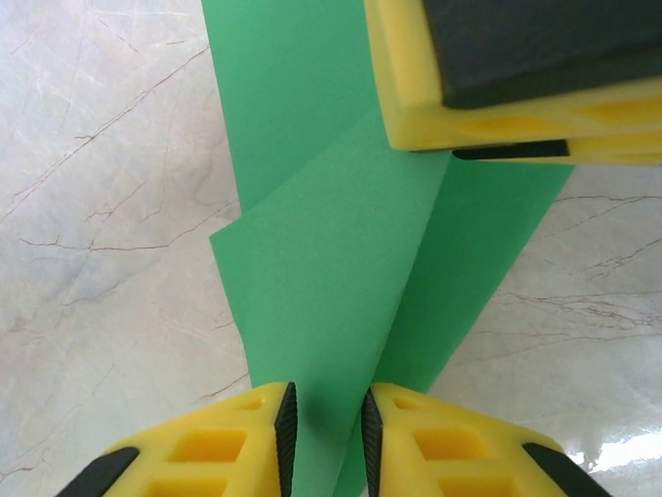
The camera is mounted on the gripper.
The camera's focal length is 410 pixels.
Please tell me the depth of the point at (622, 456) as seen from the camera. Approx. 9.8 cm
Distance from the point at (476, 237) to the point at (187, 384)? Approx. 9.6 cm
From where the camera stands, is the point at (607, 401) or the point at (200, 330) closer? The point at (607, 401)
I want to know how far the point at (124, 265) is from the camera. Approx. 13.5 cm
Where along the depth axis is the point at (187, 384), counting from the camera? Approx. 12.6 cm
